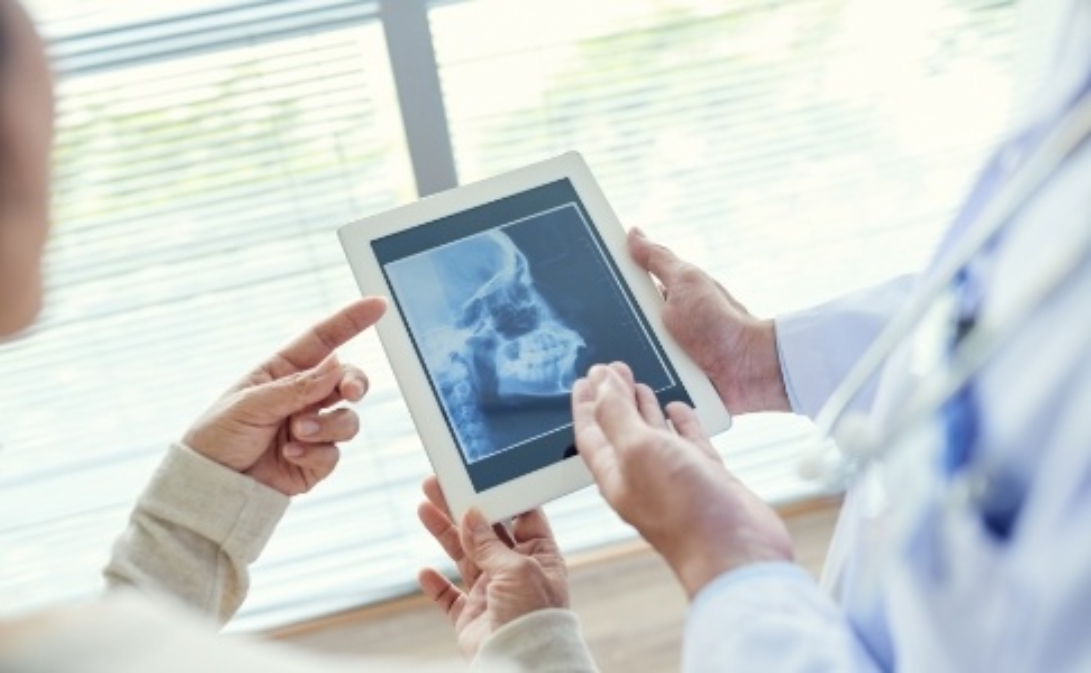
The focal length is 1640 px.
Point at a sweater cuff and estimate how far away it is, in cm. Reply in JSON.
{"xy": [214, 503], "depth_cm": 119.3}
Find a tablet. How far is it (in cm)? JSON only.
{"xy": [515, 328], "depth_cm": 122.5}
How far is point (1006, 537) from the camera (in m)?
0.858
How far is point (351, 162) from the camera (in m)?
1.556
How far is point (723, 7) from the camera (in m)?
1.571
